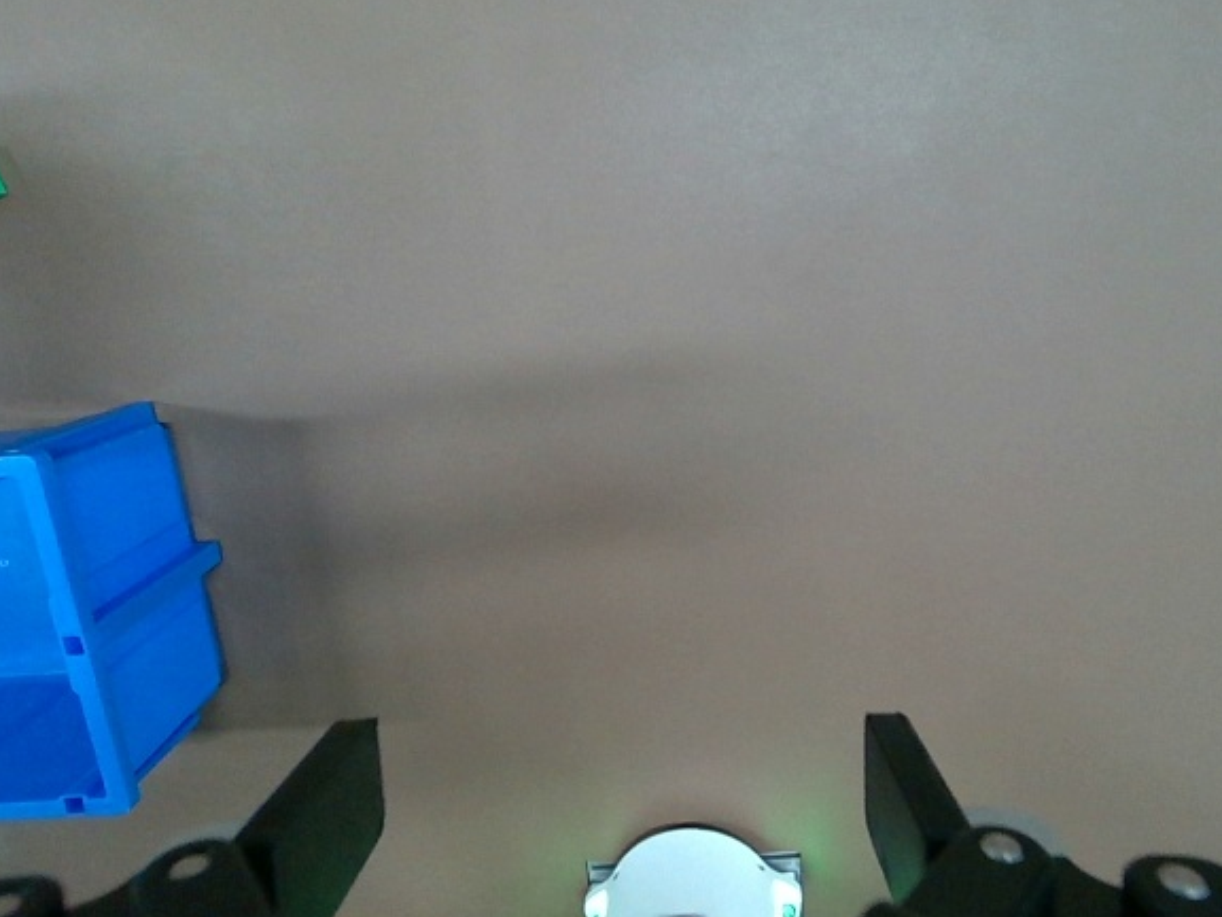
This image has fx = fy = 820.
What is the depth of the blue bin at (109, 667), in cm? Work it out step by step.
Real span ≈ 26.9 cm
Opposite edges: (108, 412), (108, 814)
Span in pixels = 814 − 412 = 402 px
Distance = focal length × real span / span in pixels = 820 × 26.9 / 402 = 54.9 cm
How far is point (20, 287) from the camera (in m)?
0.603
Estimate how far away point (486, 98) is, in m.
0.554
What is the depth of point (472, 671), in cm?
66.9
